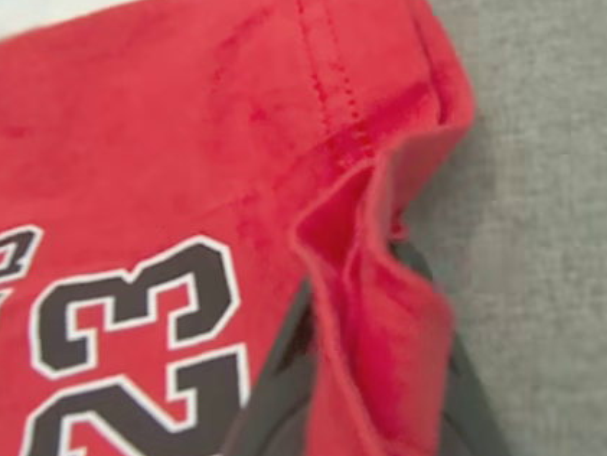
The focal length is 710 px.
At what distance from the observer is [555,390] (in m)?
0.087

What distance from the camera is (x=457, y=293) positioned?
0.100 meters

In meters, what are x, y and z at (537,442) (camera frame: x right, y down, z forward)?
(0.028, 0.026, 0.085)

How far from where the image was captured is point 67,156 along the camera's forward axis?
0.129 metres

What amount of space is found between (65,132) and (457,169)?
0.071 metres

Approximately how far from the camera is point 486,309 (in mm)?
97

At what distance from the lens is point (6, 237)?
0.403 ft

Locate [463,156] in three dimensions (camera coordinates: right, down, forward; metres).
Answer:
(0.026, -0.011, 0.113)

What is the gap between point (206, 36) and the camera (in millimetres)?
127

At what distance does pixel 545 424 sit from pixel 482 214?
0.033 m

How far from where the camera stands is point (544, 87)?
0.115 meters

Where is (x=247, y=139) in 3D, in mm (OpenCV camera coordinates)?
(-9, -14, 115)

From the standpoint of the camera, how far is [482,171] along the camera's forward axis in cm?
11.0

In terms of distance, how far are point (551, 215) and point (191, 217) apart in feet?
0.179

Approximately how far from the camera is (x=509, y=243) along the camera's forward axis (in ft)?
0.332

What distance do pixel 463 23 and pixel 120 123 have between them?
0.065 meters

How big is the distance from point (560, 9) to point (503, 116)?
0.026 meters
